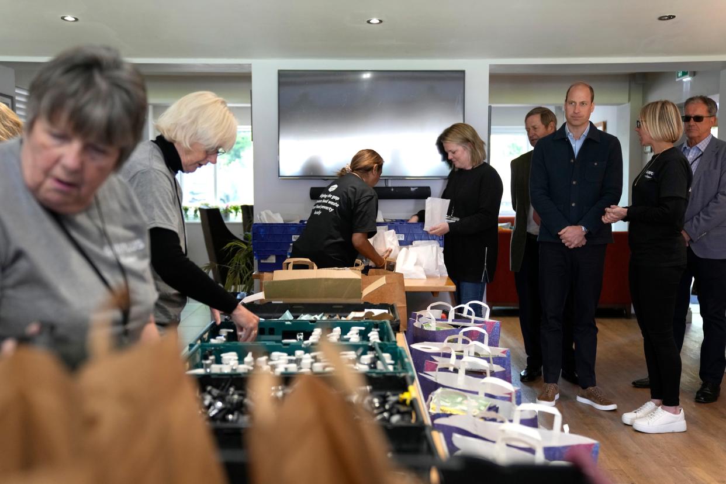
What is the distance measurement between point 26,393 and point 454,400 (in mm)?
1529

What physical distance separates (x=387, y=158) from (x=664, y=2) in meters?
2.37

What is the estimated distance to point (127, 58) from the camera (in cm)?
533

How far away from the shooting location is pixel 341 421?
1.60 feet

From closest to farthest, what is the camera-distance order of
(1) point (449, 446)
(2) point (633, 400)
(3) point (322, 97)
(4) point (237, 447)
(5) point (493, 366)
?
(4) point (237, 447) → (1) point (449, 446) → (5) point (493, 366) → (2) point (633, 400) → (3) point (322, 97)

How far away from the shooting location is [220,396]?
124 centimetres

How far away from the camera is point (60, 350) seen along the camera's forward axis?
23.1 inches

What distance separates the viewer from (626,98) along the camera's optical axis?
8.75 meters

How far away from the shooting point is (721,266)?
368cm

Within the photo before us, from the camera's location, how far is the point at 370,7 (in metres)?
3.98

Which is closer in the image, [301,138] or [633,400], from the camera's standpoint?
[633,400]

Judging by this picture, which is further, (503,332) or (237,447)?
(503,332)

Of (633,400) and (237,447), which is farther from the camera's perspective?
(633,400)

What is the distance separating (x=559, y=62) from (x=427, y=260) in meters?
2.63

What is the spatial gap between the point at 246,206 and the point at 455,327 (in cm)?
488

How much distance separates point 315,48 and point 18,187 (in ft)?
14.4

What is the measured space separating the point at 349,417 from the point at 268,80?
5226mm

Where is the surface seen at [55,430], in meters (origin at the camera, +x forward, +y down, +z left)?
(0.44, 0.13, 0.21)

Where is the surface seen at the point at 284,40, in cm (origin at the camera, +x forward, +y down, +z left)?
(479, -150, 58)

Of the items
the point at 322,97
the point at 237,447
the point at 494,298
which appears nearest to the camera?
the point at 237,447

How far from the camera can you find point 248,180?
35.8ft

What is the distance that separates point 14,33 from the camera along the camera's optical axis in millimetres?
4570

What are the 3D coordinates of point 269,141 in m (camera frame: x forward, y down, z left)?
(5.50, -0.85, 0.79)
